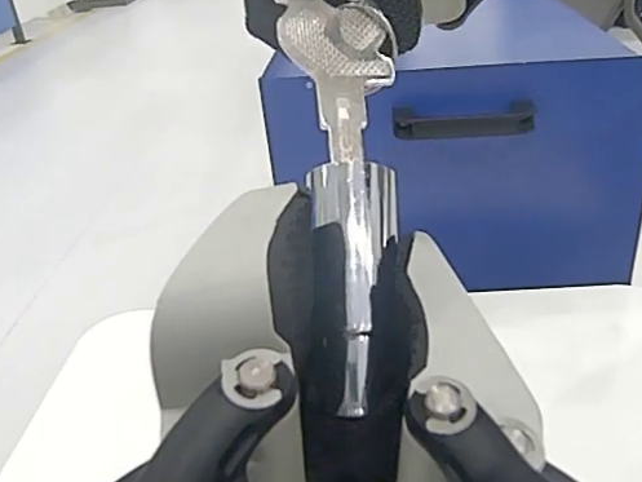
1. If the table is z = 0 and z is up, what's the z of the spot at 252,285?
315 millimetres
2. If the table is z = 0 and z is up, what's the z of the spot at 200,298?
316 millimetres
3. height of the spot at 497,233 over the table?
40 millimetres
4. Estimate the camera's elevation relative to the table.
371 millimetres
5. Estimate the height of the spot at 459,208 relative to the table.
73 millimetres
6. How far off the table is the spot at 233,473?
307 millimetres
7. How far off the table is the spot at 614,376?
0 millimetres
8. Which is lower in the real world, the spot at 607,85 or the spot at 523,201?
The spot at 523,201
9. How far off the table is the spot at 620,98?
184 millimetres
